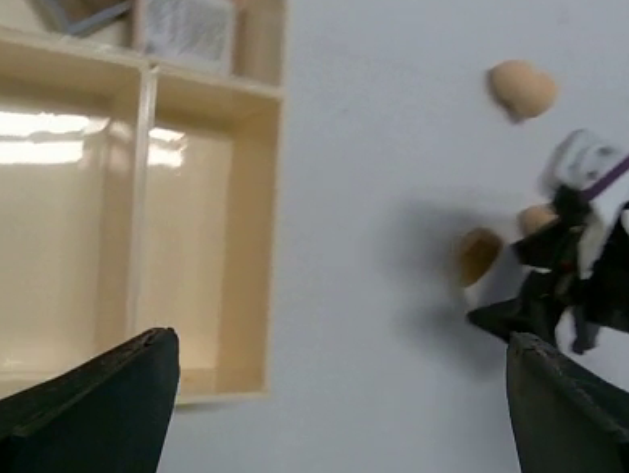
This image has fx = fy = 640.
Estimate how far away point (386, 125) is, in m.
0.474
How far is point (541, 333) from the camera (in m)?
0.402
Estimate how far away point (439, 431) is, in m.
0.510
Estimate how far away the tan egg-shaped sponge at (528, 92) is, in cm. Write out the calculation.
Real size ≈ 5.2 cm
Edge pixels: (502, 63), (544, 110)
Size in the image = √((544 - 502)² + (110 - 63)²) = 63 px
Depth = focal length · real size / size in the image = 640 · 5.2 / 63 = 52.8 cm
